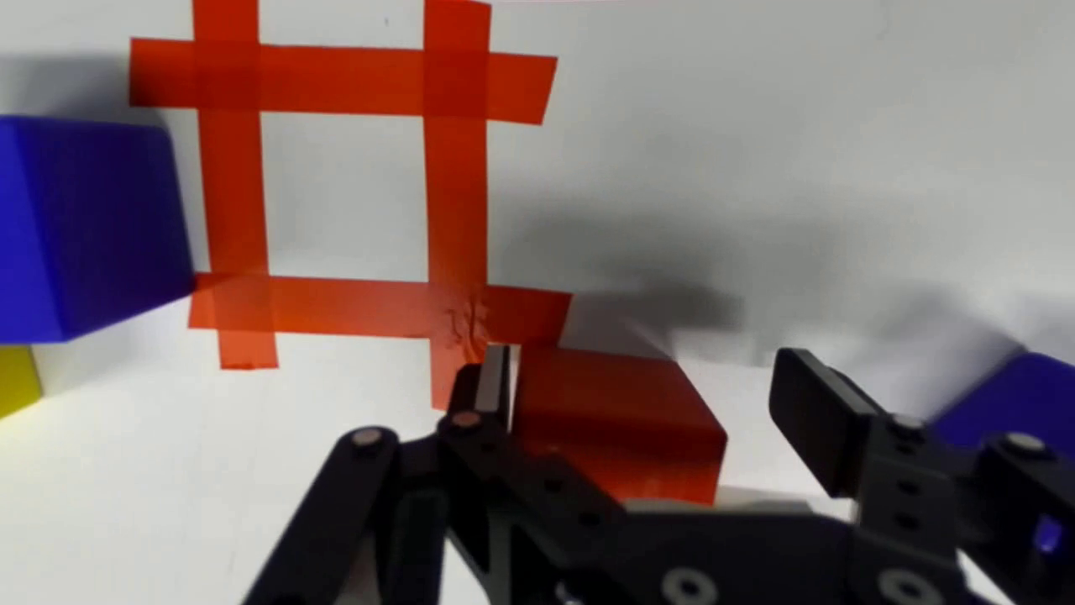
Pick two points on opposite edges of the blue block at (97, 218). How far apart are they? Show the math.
Physical span ≈ 4.9 cm
Edge pixels: (97, 123), (97, 328)
Span in the image = 328 - 123 = 205 px
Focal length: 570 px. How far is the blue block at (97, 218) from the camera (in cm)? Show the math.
Distance from the camera = focal length · physical span / span in the image = 570 · 4.9 / 205 = 13.6 cm
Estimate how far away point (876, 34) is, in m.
0.155
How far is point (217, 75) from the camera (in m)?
0.162
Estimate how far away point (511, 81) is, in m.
0.160
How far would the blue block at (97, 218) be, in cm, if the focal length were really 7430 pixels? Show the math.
Distance from the camera = focal length · physical span / span in the image = 7430 · 4.9 / 205 = 177.6 cm
